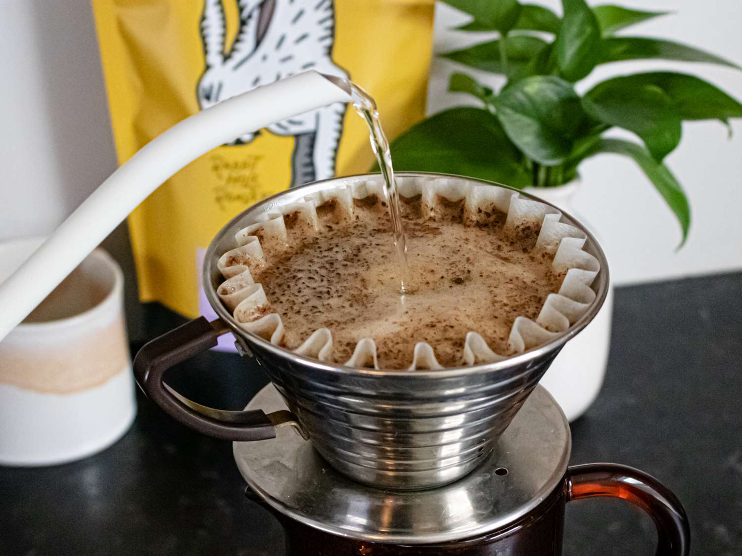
Based on this photo, what's the distance between the spot at pixel x=6, y=27 and the white ceramic planter located at x=588, y=344?
28.5 centimeters
Estimate the real-world distance between the dripper flat base located at x=408, y=508 and the stainless steel pour-over dripper located at x=360, y=399.
5.2 centimeters
Give me the direct distance from the spot at pixel x=700, y=148 to the spot at pixel x=385, y=387.
39.2 centimeters
Which has more distance from the camera: the dripper flat base located at x=408, y=508 or the white ceramic planter located at x=588, y=344?
the white ceramic planter
What depth does the camera see the stainless steel pour-over dripper located at x=360, y=399 at?
32.0 centimeters
